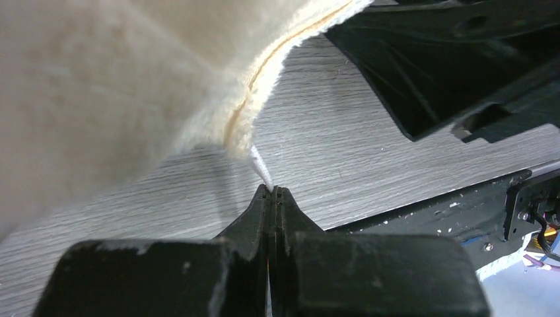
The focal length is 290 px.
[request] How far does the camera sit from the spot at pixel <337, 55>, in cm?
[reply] Approximately 18.9 cm.
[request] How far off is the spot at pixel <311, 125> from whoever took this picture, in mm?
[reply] Looks like 195 mm.
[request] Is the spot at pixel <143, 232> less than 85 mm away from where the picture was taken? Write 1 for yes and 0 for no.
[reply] 0
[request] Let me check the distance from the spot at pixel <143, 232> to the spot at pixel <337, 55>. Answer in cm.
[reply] The distance is about 16.4 cm.
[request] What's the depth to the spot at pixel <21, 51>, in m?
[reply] It's about 0.124 m away.
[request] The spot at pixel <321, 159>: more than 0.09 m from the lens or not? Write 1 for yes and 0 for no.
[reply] 1
